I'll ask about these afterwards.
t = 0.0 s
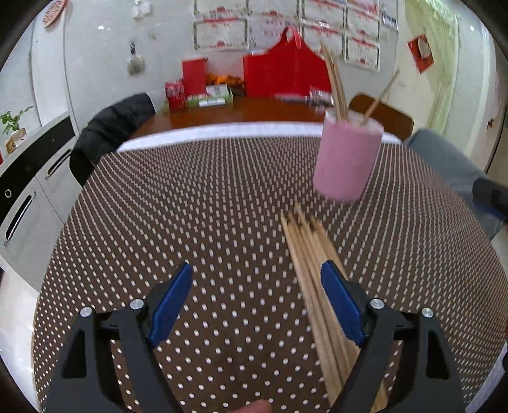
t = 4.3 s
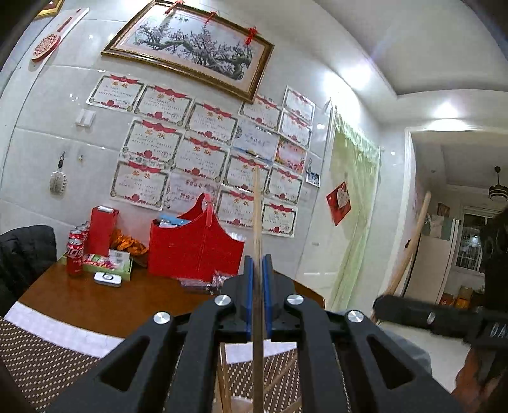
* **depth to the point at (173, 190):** 87 centimetres
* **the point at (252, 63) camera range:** 96 centimetres
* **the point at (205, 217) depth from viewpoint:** 75 centimetres
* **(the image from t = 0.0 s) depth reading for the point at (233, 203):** 25 centimetres
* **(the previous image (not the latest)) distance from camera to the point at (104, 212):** 23 centimetres
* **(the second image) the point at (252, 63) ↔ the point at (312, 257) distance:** 150 centimetres
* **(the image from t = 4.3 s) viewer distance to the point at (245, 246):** 111 centimetres
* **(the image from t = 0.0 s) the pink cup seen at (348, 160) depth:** 21 centimetres
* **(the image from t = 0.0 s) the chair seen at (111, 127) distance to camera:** 45 centimetres
